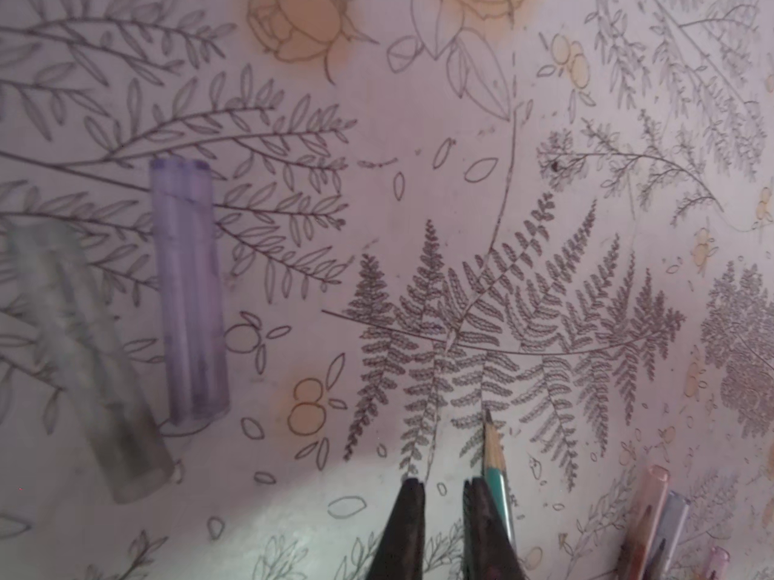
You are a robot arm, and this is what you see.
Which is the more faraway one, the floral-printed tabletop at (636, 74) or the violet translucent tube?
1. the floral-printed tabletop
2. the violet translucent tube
1.
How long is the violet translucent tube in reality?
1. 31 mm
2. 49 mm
2.
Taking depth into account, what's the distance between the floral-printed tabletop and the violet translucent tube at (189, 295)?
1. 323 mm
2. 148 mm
2.
